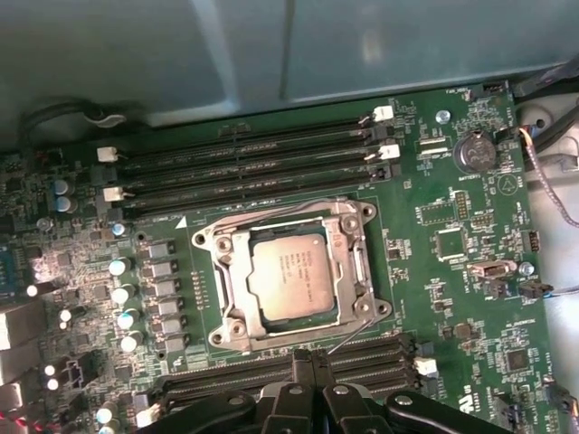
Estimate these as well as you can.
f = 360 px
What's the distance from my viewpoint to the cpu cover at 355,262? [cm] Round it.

About 20 cm.

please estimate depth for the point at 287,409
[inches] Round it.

About 4 in.

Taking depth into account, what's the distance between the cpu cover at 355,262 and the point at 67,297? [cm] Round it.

About 16 cm.

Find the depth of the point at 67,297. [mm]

About 193 mm.

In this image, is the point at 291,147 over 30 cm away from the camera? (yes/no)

No.

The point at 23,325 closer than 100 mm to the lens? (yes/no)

No.

